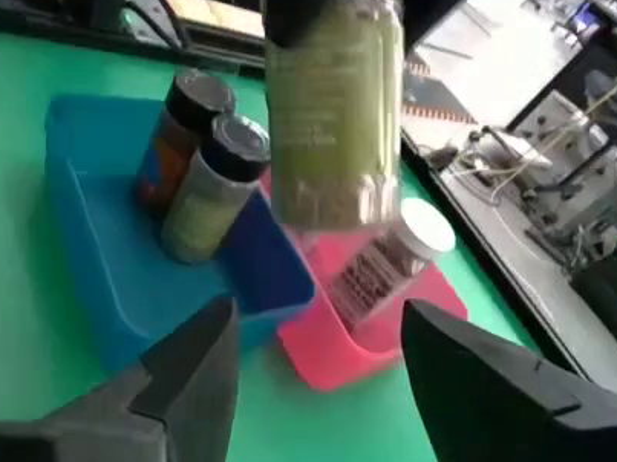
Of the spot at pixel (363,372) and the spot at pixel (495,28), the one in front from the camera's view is the spot at pixel (363,372).
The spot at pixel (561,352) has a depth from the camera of 506mm.
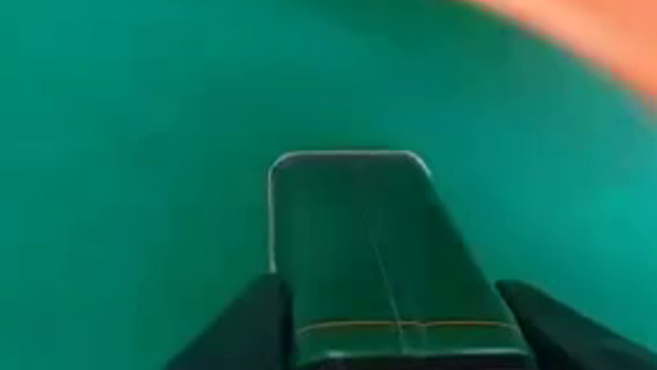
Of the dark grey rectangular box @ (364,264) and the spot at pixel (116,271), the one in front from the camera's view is the dark grey rectangular box @ (364,264).
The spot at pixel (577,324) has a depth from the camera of 89mm.
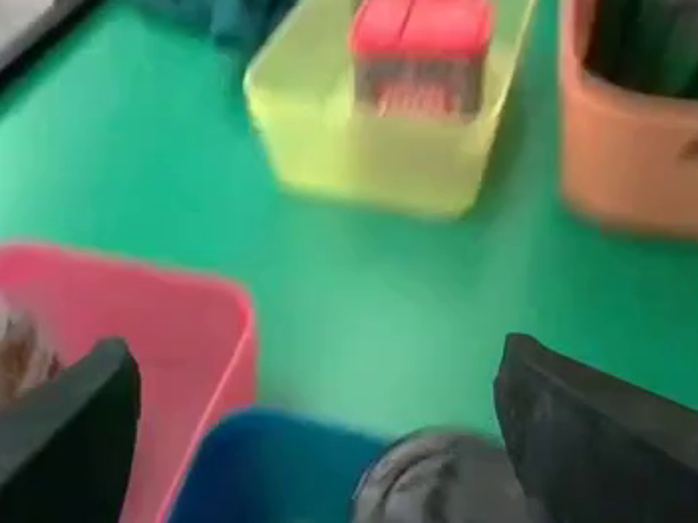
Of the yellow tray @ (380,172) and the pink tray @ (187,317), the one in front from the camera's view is the pink tray.
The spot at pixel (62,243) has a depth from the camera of 345mm.
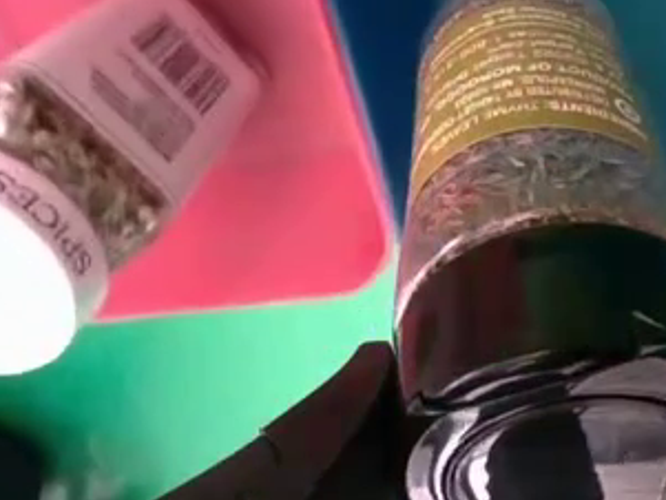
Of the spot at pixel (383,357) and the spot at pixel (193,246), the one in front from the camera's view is the spot at pixel (383,357).
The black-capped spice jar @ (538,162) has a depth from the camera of 87mm.
